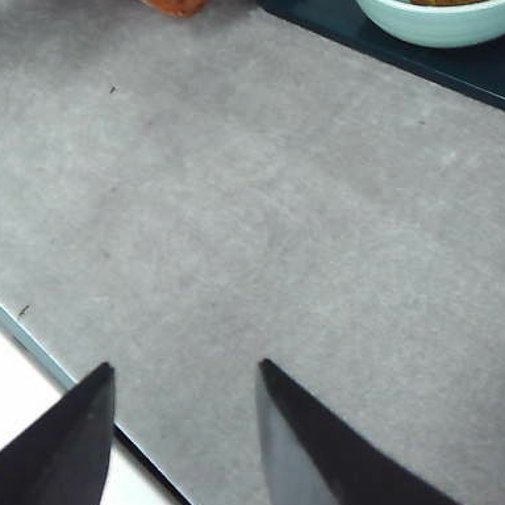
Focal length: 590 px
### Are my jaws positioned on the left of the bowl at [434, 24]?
Yes.

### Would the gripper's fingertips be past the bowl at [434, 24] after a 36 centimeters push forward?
Yes.

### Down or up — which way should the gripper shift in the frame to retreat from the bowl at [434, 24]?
Down.

